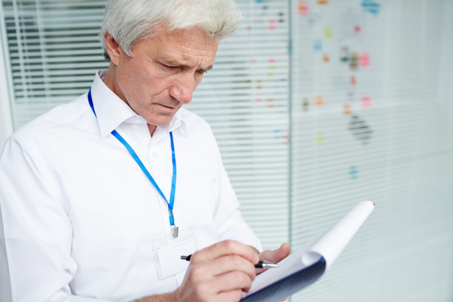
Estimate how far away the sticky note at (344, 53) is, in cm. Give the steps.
Edges: (344, 46), (344, 62)
Real span ≈ 10.7 cm
Span in pixels = 62 - 46 = 16 px
Focal length ≈ 330 px
Distance = focal length · real span / span in pixels = 330 · 10.7 / 16 = 220.7 cm
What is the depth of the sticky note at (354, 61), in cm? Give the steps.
Edges: (353, 52), (353, 70)
Real span ≈ 12.1 cm
Span in pixels = 70 - 52 = 18 px
Distance = focal length · real span / span in pixels = 330 · 12.1 / 18 = 221.8 cm
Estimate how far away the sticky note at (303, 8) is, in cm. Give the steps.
Edges: (303, 0), (303, 15)
Real span ≈ 9.6 cm
Span in pixels = 15 - 0 = 15 px
Distance = focal length · real span / span in pixels = 330 · 9.6 / 15 = 211.2 cm
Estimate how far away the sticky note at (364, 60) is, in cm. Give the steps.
Edges: (364, 52), (364, 67)
Real span ≈ 10.0 cm
Span in pixels = 67 - 52 = 15 px
Distance = focal length · real span / span in pixels = 330 · 10.0 / 15 = 220.0 cm
